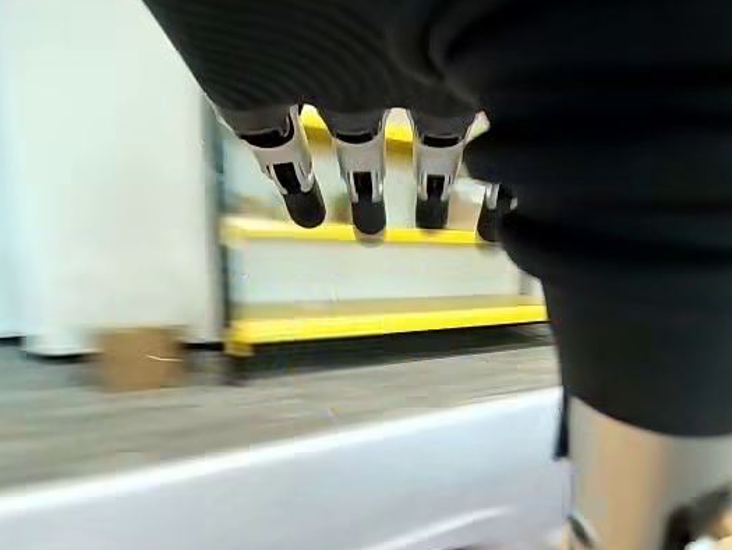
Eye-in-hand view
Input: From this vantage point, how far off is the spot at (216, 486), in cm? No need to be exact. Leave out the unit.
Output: 19
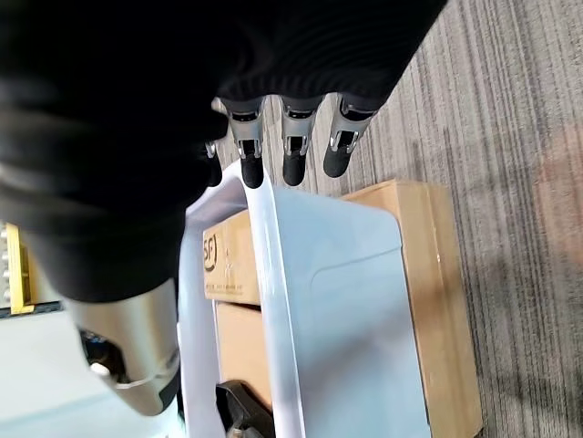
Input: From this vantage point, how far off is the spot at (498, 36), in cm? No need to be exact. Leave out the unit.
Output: 46
